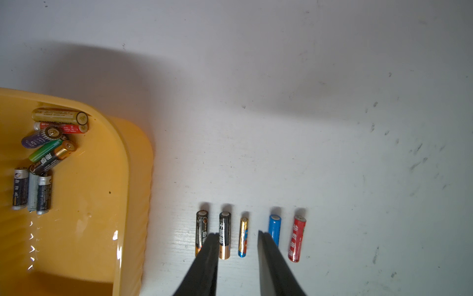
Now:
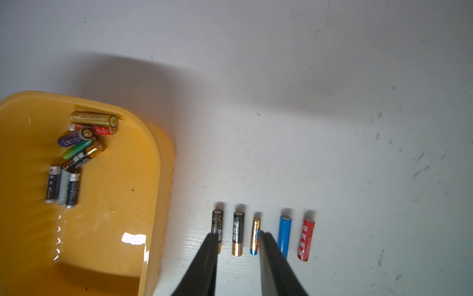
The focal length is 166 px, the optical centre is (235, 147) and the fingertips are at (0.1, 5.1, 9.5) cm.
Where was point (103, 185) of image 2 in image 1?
[77, 188]
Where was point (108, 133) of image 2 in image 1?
[78, 131]
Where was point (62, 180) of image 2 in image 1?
[30, 184]
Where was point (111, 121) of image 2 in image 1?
[79, 118]
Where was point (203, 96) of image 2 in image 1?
[182, 89]
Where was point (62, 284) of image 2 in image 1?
[38, 294]
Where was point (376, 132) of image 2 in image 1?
[371, 123]
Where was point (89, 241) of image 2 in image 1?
[66, 248]
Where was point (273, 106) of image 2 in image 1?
[259, 99]
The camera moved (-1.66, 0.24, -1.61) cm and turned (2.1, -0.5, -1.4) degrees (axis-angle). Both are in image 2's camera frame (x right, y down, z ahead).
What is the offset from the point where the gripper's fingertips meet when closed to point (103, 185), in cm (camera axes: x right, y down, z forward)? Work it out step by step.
Match in image 1: (77, 188)
Lens distortion: small
Without the rotation = (77, 188) rotated by (-2.1, 0.5, 1.4) degrees = (77, 190)
Disparity in x = 77 − 103 = -26 px
Pixels from centre = 77 − 235 = -158 px
Depth = (focal length × move right − pixels from centre × move ahead) / disparity = (166 × (-1.66) − (-158) × (-1.61)) / (-26) = (-275.56 − 254.38) / (-26) = -529.94 / (-26) = 20.4 cm
Right of the camera ≈ -16.3 cm
Down from the camera ≈ 4.4 cm
Offset = (right, down, depth) − fingertips = (-16.3, 4.4, 20.4) − (0.1, 5.1, 9.5) = (-16.4, -0.7, 10.9) cm
Would closing now pinch that exact spot? no
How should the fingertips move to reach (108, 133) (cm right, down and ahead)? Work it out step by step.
Match in image 1: (78, 131)
Lens distortion: small
Without the rotation = (78, 131) rotated by (-2.1, 0.5, 1.4) degrees = (82, 133)
Disparity in x = 82 − 108 = -26 px
Pixels from centre = 82 − 235 = -153 px
Depth = (focal length × move right − pixels from centre × move ahead) / disparity = (166 × (-1.66) − (-153) × (-1.61)) / (-26) = (-275.56 − 246.33) / (-26) = -521.89 / (-26) = 20.1 cm
Right of the camera = (x − centre x) × depth / focal length = (108 − 235) × 20.1 / 166 = -15.4 cm
Down from the camera = (y − centre y) × depth / focal length = (133 − 147) × 20.1 / 166 = -1.7 cm
Offset = (right, down, depth) − fingertips = (-15.4, -1.7, 20.1) − (0.1, 5.1, 9.5) = (-15.5, -6.8, 10.6) cm
Would closing now pinch that exact spot? no
